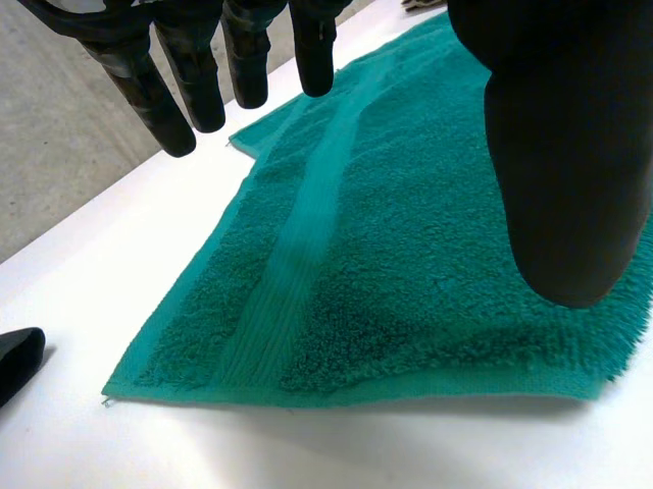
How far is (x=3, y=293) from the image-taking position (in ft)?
1.32

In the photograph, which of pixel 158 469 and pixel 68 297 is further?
pixel 68 297

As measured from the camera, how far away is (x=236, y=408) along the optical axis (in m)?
0.16

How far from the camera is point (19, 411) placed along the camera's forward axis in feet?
0.73

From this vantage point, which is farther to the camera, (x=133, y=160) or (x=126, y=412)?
(x=133, y=160)

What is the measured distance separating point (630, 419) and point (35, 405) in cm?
27.3

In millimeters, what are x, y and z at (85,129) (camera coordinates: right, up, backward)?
(-333, 163, -546)

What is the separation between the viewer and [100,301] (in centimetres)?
29.4

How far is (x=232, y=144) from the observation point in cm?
45.6

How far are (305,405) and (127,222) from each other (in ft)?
1.12

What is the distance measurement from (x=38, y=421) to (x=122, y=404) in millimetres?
58

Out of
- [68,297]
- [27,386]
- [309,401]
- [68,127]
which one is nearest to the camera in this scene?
[309,401]

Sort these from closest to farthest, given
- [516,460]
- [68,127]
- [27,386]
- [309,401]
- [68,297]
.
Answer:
[516,460] < [309,401] < [27,386] < [68,297] < [68,127]

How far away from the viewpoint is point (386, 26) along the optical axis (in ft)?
1.85

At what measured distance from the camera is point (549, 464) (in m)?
0.10

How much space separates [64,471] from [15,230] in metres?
0.46

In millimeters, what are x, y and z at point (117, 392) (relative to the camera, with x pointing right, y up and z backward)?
(-106, -74, -202)

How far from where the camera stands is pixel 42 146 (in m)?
0.52

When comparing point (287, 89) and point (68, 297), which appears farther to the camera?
point (287, 89)

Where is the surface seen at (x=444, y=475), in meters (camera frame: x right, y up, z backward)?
(0.033, -0.064, -0.112)

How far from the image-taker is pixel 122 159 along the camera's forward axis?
23.10 inches

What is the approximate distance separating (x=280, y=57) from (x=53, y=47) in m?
0.35

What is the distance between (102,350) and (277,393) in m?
0.14
